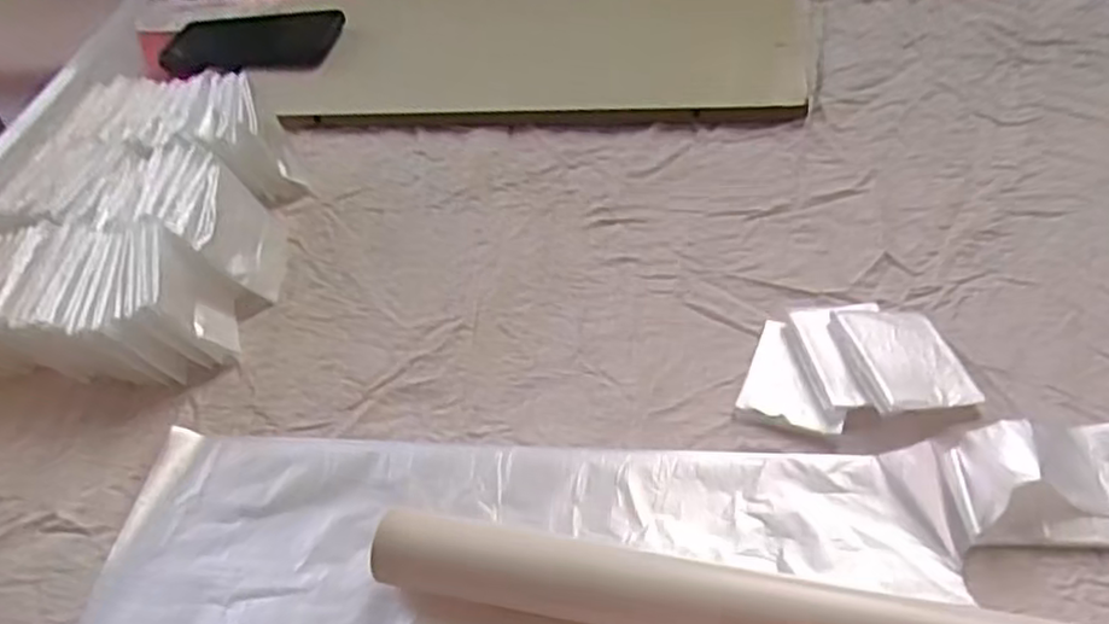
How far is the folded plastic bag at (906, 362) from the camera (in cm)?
48.6
